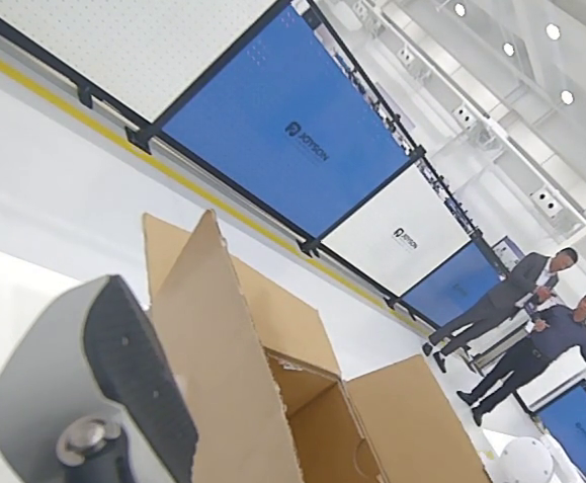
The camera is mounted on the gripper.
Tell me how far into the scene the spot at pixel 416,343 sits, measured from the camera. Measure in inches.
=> 186.2 inches
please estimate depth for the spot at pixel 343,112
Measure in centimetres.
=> 310.5 centimetres
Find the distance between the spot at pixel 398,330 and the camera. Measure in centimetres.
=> 451.6 centimetres
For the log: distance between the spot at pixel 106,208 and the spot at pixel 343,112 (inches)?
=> 63.2 inches
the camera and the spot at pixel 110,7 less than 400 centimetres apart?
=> Yes
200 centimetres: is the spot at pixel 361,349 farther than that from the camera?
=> Yes
